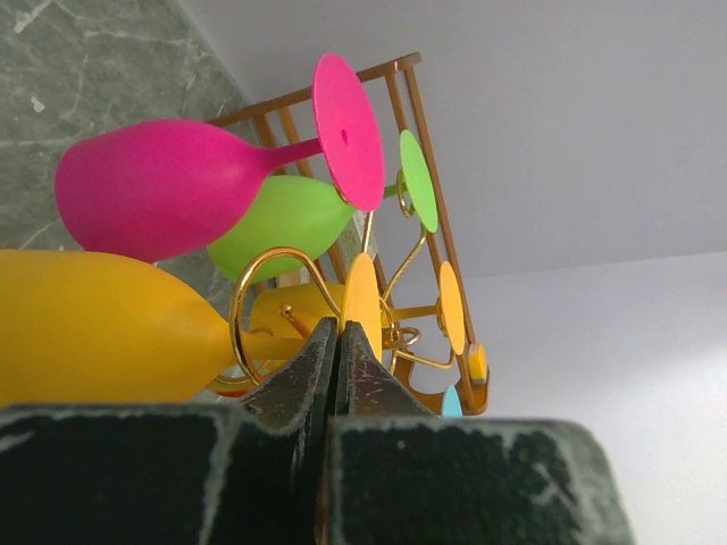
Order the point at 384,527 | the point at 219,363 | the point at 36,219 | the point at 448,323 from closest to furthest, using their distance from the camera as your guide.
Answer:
1. the point at 384,527
2. the point at 219,363
3. the point at 448,323
4. the point at 36,219

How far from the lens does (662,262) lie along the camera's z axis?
93.3 centimetres

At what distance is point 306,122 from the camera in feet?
1.971

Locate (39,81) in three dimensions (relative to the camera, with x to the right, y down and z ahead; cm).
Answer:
(-30.4, -18.3, 41.4)

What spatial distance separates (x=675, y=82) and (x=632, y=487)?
2.182 feet

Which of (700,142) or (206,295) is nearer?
(206,295)

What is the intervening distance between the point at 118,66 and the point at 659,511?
1035 millimetres

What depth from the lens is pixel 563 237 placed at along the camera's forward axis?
935mm

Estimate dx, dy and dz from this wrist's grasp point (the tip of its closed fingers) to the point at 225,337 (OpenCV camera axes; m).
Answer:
(-0.052, 0.004, 0.016)

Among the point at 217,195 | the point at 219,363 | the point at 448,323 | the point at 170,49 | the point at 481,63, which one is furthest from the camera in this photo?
the point at 481,63

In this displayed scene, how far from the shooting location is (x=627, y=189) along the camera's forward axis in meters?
0.800

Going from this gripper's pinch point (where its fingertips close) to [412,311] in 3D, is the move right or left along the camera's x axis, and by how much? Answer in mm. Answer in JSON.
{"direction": "right", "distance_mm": 40}

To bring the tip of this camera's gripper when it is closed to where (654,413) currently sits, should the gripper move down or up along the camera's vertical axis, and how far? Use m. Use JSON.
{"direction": "down", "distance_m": 0.238}

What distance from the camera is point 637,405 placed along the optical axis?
0.829 metres

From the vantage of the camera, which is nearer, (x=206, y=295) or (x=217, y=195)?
(x=217, y=195)

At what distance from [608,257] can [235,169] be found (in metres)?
0.949

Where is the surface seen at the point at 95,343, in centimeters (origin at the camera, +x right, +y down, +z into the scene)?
(-8.5, 2.2, 14.1)

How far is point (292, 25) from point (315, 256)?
45.1 centimetres

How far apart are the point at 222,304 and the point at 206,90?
308 mm

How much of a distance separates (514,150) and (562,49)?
184 mm

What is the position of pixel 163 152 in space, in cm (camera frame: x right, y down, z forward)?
(-10.3, -6.3, 22.7)

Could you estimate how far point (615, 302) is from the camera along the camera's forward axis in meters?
0.936

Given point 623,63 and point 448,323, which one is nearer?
point 448,323

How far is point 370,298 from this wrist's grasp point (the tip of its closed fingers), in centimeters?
3.2

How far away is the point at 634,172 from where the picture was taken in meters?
0.767

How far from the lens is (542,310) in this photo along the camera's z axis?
0.991m

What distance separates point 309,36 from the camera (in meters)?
0.644
